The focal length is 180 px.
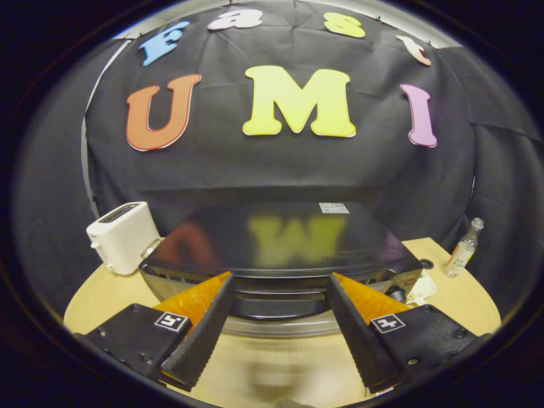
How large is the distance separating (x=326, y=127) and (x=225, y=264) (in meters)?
0.522

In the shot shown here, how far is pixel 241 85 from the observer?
1.507ft

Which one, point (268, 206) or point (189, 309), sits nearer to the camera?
point (189, 309)

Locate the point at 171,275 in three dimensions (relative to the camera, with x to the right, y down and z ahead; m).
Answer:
(-0.112, 0.089, 0.163)

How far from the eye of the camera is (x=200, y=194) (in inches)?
21.75

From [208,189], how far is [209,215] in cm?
26.9

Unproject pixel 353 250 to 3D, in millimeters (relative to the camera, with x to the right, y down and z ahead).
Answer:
(94, 62, 190)

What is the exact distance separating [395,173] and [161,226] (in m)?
0.869

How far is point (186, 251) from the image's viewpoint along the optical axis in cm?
19.7

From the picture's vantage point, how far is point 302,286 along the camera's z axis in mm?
156

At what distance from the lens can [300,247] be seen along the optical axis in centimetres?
20.3

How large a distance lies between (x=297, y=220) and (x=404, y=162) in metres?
0.530

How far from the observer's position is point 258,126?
0.505 m

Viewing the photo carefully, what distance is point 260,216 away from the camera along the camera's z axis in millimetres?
297

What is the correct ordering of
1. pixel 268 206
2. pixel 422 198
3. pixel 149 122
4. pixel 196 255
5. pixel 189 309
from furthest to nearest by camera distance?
pixel 422 198 > pixel 149 122 > pixel 268 206 > pixel 196 255 > pixel 189 309

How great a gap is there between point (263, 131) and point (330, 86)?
0.293m

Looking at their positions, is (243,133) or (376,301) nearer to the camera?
(376,301)

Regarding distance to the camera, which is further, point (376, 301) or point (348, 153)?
point (348, 153)

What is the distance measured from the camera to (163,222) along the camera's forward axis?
1.890ft

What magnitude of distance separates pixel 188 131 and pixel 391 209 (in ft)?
2.518

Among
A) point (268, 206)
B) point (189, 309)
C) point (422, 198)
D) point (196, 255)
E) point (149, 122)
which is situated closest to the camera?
point (189, 309)

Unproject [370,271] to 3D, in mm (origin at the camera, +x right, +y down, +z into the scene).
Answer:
(98, 78, 151)

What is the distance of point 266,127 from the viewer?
50.6 cm
